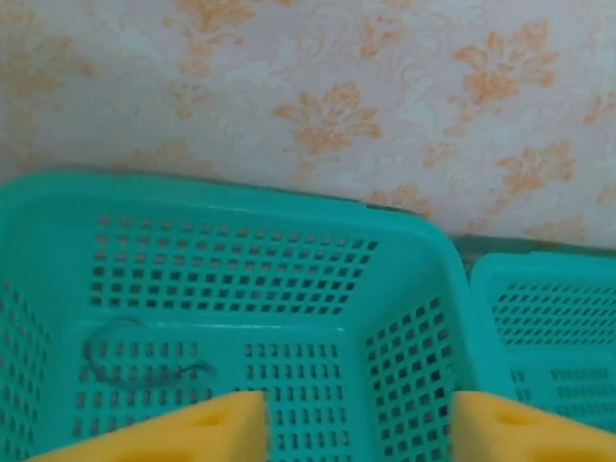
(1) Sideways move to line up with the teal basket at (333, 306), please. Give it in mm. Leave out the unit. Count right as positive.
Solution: -18
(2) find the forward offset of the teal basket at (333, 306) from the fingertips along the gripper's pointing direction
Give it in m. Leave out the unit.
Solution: 0.240
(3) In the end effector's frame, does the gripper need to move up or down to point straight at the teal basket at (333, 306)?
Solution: down
